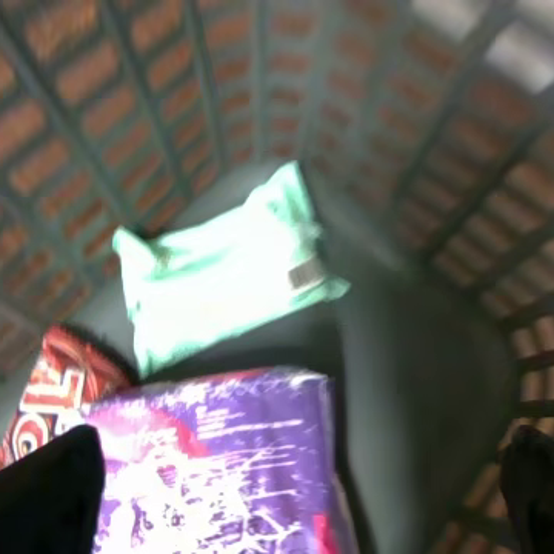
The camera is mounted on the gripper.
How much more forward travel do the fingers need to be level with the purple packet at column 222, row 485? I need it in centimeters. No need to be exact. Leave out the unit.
8

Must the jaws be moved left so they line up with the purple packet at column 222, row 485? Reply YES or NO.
YES

